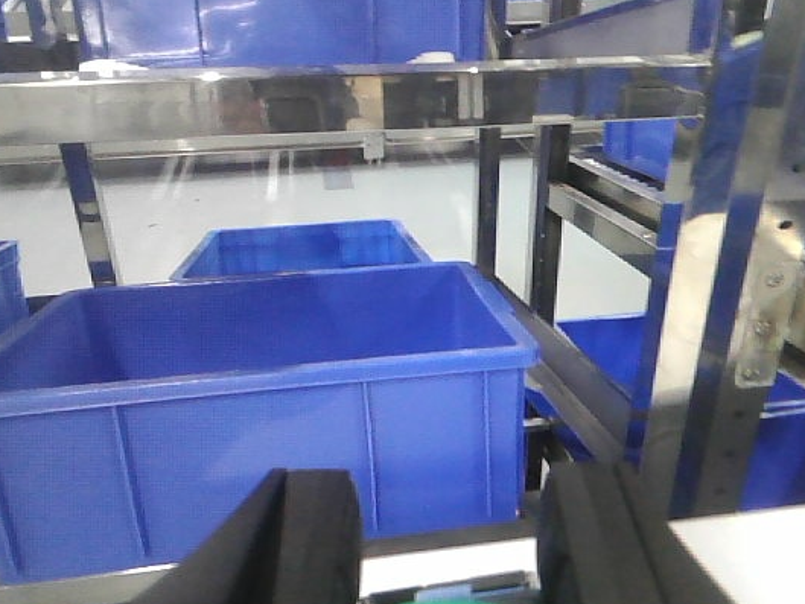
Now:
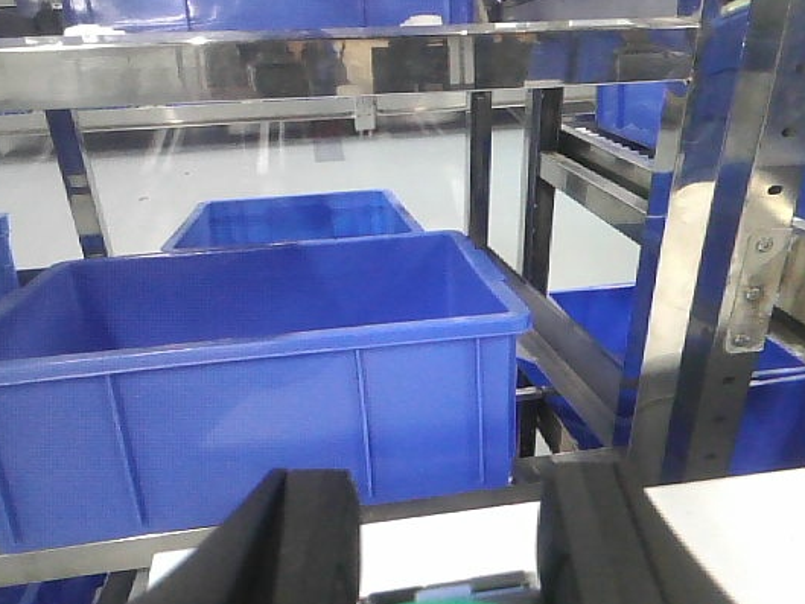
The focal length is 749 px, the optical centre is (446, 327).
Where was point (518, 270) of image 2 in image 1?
[525, 299]
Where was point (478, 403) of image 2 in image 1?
[486, 437]
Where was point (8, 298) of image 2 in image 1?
[16, 327]
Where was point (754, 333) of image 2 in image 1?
[764, 368]
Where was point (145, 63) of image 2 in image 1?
[158, 96]
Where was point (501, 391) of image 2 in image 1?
[509, 425]
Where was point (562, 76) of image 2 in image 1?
[571, 112]
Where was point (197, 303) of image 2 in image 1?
[204, 332]
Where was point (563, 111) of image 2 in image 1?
[572, 143]
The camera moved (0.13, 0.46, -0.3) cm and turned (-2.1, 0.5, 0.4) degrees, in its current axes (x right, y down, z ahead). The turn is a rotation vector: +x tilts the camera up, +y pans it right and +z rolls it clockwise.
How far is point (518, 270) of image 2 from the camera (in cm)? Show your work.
In image 1: (525, 299)
Lens distortion: small
Corrected for the turn = (525, 299) rotated by (2.1, -0.5, -0.4) degrees = (518, 271)
Shift in y = 271 - 270 = 1 px, too small to triangulate
Depth: about 137.2 cm
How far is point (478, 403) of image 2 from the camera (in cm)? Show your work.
In image 1: (486, 437)
Lens distortion: small
Corrected for the turn = (486, 437) rotated by (2.1, -0.5, -0.4) degrees = (480, 409)
Shift in y = 409 - 403 = 6 px, too small to triangulate
Depth: about 64.0 cm
